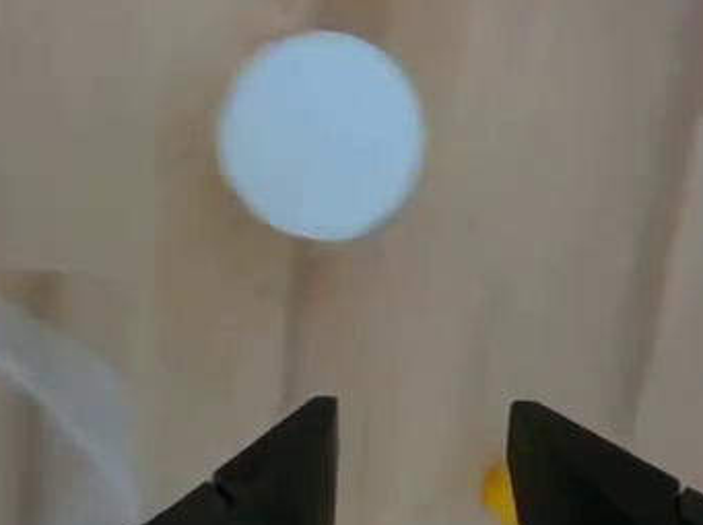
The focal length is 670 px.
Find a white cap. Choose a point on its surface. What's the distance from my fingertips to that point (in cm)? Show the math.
Where the fingertips would meet: at (436, 439), depth ≈ 11.0 cm
White cap: at (324, 134), depth ≈ 14.9 cm
Forward = object depth − fingertip depth = 14.9 − 11.0 = 3.9 cm
Right of the fingertips ≈ -2.1 cm
Down from the fingertips ≈ -6.1 cm
Total distance = √(forward² + right² + down²) = √(3.9² + (-2.1)² + (-6.1)²) = 7.5 cm
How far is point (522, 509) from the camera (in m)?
0.098
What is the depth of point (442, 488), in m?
0.250
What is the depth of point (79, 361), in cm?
20.8
